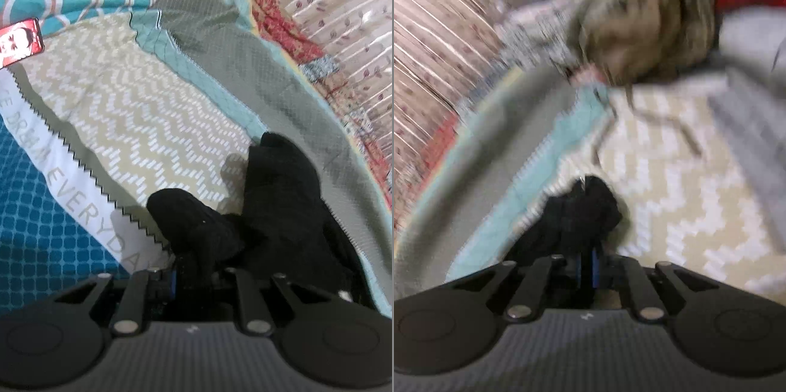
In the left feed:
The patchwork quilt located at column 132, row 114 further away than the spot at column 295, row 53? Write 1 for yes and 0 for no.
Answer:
0
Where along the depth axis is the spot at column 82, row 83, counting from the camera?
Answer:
approx. 25.1 cm
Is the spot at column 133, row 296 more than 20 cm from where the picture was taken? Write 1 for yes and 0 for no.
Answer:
0
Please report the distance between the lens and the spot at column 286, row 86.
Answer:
approx. 53.4 cm
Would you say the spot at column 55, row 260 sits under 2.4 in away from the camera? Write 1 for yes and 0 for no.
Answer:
0
